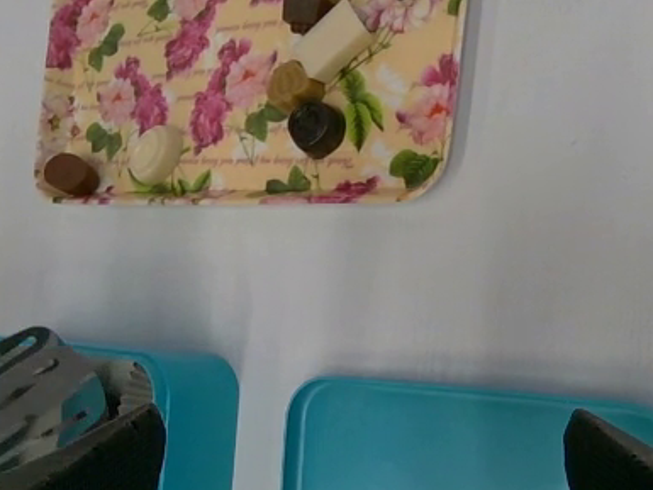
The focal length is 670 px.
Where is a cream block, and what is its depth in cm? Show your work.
Pixel: (340, 36)
Endpoints: (306, 68), (360, 19)
Span in pixels = √((360 - 306)² + (68 - 19)²) = 73 px
True span ≈ 3.5 cm
Depth = focal length × true span / span in pixels = 670 × 3.5 / 73 = 32.1 cm
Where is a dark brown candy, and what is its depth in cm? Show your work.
Pixel: (306, 7)
Endpoints: (282, 10), (324, 14)
Span in pixels = √((324 - 282)² + (14 - 10)²) = 42 px
True span ≈ 2.2 cm
Depth = focal length × true span / span in pixels = 670 × 2.2 / 42 = 35.1 cm
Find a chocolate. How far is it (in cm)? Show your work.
Pixel: (316, 124)
Endpoints: (298, 108), (336, 146)
Span in pixels = √((336 - 298)² + (146 - 108)²) = 54 px
True span ≈ 2.7 cm
Depth = focal length × true span / span in pixels = 670 × 2.7 / 54 = 33.5 cm
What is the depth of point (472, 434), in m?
0.300
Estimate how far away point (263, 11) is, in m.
0.362
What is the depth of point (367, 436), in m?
0.326
